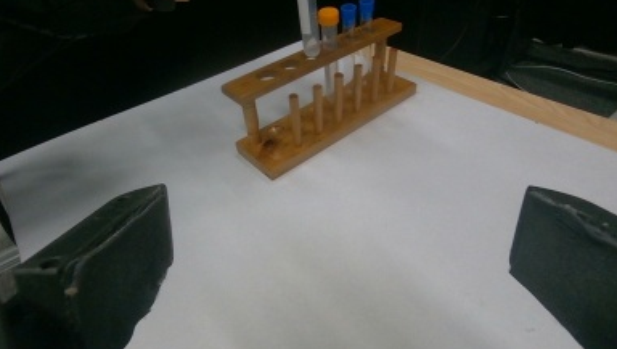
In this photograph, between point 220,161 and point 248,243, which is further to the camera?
point 220,161

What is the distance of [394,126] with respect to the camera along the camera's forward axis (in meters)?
0.416

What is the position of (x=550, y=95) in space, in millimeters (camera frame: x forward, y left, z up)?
(1559, -1075, 350)

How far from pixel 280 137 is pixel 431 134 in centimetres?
17.2

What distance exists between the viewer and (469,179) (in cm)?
34.3

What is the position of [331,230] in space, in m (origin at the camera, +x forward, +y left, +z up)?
(0.306, -0.020, -0.049)

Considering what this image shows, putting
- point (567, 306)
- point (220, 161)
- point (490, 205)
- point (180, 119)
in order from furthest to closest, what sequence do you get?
point (180, 119)
point (220, 161)
point (490, 205)
point (567, 306)

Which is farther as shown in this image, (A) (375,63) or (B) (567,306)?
(A) (375,63)

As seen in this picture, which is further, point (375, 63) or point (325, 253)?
point (375, 63)

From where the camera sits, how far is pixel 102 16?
0.273 meters

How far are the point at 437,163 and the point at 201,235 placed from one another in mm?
245

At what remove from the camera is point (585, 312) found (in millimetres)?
69

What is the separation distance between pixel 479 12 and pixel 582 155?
1284 mm

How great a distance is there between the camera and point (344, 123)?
399 mm

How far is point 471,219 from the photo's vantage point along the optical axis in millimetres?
306

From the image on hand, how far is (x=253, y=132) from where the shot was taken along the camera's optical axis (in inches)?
14.64

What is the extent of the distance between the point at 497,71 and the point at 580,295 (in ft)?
5.909

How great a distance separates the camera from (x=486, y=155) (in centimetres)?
36.7

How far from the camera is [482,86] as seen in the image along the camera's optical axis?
0.509m

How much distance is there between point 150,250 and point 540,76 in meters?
2.045

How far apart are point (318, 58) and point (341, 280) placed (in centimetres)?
22.7

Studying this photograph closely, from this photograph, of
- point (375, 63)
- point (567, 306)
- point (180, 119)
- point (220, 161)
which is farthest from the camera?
point (180, 119)

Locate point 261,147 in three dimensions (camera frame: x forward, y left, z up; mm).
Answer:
(378, 51, 29)
